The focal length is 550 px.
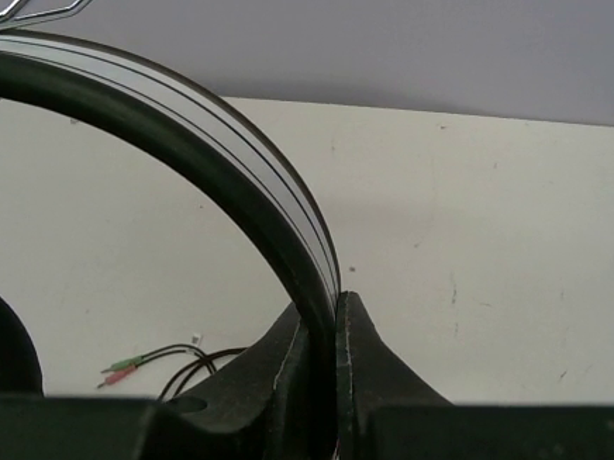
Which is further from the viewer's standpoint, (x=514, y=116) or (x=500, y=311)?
(x=514, y=116)

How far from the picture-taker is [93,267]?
2.240 feet

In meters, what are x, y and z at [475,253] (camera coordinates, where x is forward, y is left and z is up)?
(0.572, -0.178, -0.025)

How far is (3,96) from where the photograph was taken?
0.097 m

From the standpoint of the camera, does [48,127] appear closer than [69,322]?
No

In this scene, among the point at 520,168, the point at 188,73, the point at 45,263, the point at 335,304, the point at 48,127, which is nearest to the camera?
the point at 335,304

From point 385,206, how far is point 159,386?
312 mm

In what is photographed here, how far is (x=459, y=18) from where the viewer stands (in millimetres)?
539

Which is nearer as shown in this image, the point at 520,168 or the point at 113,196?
the point at 520,168

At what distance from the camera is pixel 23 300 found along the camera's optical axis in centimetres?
68.7

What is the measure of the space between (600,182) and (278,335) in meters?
0.572

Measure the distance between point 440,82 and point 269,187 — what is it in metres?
0.565

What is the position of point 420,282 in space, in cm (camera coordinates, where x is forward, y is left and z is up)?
(57.3, -12.0, -5.5)

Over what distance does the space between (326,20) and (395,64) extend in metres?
0.091

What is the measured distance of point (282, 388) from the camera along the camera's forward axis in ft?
0.270

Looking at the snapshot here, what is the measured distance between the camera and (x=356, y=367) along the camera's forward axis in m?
0.090

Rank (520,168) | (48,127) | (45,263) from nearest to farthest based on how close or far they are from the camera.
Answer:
(520,168), (45,263), (48,127)

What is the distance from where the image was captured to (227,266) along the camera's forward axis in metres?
0.638

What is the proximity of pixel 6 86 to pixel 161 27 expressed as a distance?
63.9 centimetres

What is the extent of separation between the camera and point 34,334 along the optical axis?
0.660 meters

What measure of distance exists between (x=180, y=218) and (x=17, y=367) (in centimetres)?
53.1

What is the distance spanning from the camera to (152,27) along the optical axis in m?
0.687

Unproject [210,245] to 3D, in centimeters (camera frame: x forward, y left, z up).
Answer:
(65.7, 11.2, -1.9)
